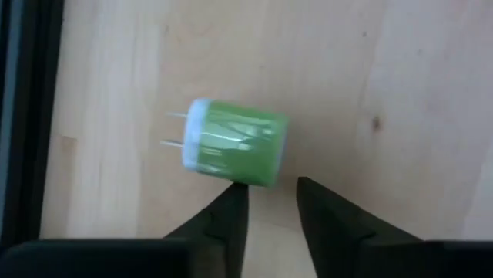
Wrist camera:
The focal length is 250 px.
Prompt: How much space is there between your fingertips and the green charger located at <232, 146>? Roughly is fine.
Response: Around 4 cm

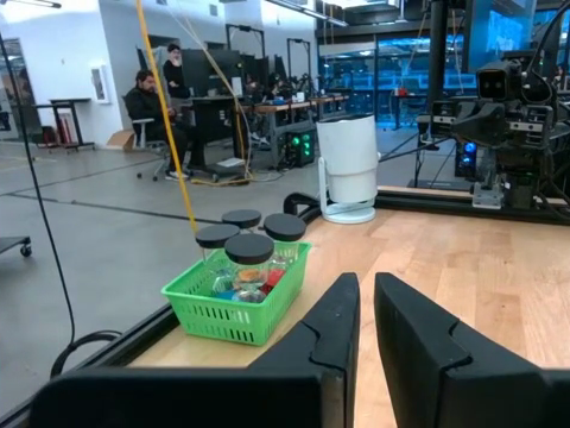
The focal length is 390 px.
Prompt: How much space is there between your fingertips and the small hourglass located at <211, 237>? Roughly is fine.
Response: Around 30 cm

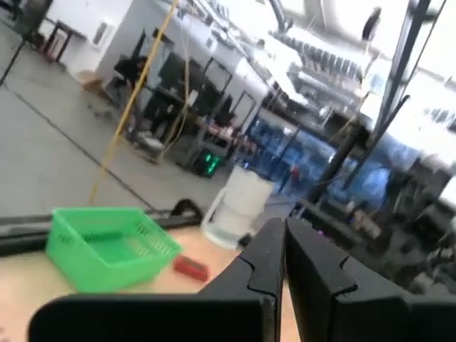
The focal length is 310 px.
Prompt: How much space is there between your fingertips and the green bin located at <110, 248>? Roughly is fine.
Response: Around 42 cm

